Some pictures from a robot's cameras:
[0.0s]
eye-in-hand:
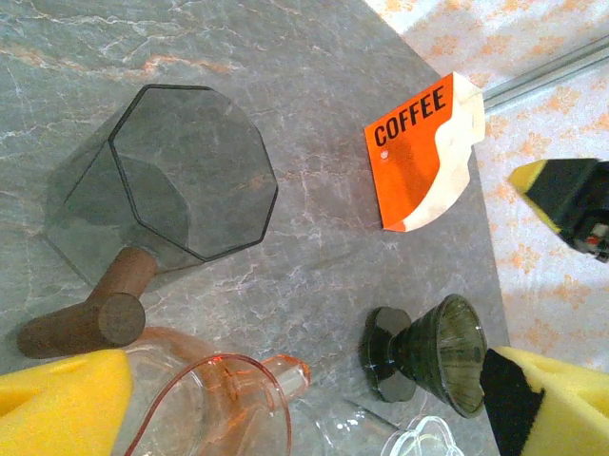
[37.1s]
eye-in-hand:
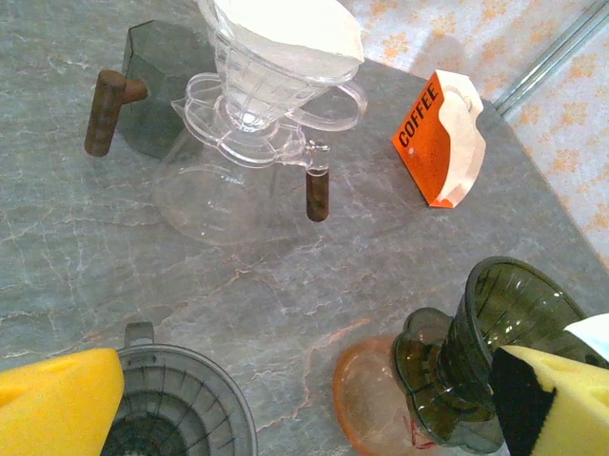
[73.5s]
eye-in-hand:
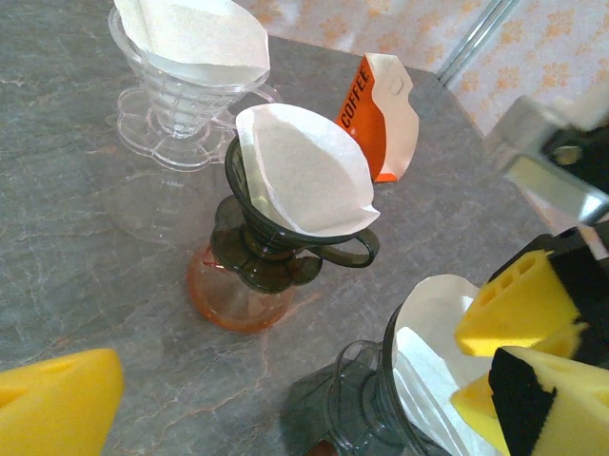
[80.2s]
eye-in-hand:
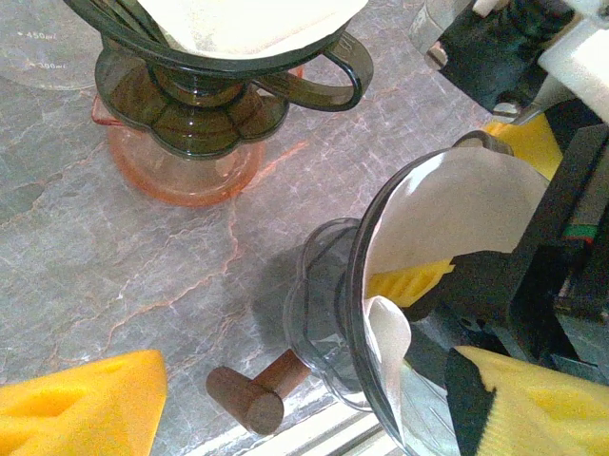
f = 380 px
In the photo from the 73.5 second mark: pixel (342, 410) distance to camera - 23.5cm.
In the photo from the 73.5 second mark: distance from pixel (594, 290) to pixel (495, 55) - 84.0cm.
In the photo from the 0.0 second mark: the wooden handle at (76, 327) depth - 13.2cm.
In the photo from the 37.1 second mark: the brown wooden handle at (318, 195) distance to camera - 34.4cm.
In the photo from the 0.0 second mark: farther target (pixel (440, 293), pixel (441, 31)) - Pixel (441, 31).
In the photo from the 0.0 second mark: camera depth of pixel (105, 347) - 12.9cm.
